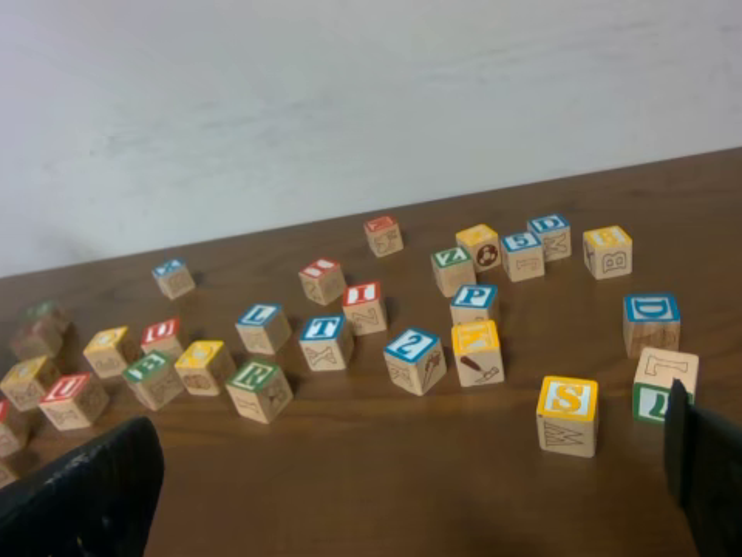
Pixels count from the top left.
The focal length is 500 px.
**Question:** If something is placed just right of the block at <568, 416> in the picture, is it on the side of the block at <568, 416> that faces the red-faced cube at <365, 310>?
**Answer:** no

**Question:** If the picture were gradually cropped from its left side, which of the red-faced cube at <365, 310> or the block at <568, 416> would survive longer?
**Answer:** the block

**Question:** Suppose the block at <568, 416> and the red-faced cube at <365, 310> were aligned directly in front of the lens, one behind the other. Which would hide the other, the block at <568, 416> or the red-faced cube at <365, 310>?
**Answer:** the block

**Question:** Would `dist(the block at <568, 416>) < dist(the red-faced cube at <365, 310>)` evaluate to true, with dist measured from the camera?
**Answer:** yes

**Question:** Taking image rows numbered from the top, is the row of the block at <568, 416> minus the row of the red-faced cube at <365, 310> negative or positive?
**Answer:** positive

